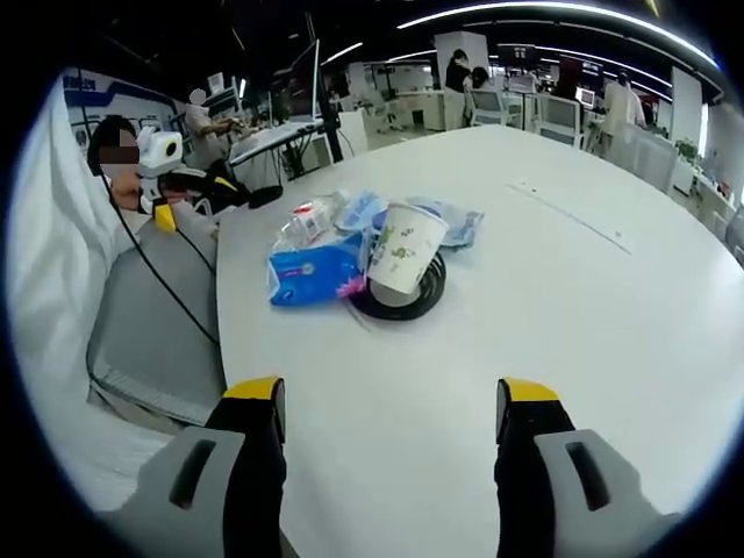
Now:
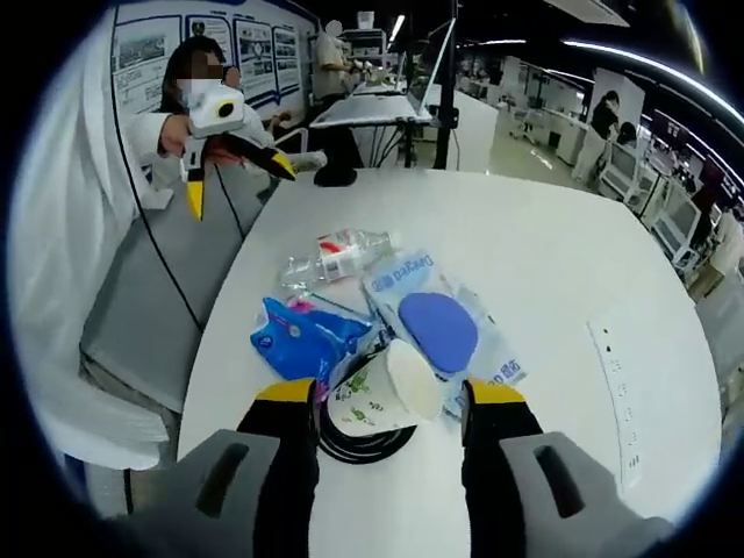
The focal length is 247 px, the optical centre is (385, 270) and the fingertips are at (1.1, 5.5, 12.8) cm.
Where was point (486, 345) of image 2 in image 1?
[446, 212]
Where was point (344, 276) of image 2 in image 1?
[320, 231]
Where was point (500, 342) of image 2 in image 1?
[454, 208]
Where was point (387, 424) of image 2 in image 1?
[423, 244]
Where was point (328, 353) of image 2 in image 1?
[345, 257]
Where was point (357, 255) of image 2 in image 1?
[324, 208]
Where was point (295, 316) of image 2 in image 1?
[304, 255]
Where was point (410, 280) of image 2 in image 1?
[369, 211]
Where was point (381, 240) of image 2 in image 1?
[335, 196]
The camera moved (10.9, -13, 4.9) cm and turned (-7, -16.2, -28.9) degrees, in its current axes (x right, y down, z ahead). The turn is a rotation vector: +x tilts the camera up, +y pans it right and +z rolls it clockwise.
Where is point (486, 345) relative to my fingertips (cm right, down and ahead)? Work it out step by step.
Same point in image 1: (446, 212)
Lens distortion: too large to triangulate
Depth by eye ~ 25.2 cm
Right of the camera ~ 11.3 cm
Down from the camera ~ 8.4 cm
Offset = (right, down, depth) - fingertips = (11.3, 8.4, 25.2) - (1.1, 5.5, 12.8) = (10.2, 2.9, 12.4) cm
If I closed now, would that point be between the fingertips? no
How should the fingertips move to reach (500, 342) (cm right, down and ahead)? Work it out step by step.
Same point in image 1: (454, 208)
Lens distortion: too large to triangulate
Depth by eye ~ 25.3 cm
Right of the camera ~ 13.2 cm
Down from the camera ~ 8.2 cm
Offset = (right, down, depth) - fingertips = (13.2, 8.2, 25.3) - (1.1, 5.5, 12.8) = (12.1, 2.7, 12.5) cm
If I closed now, would that point be between the fingertips? no
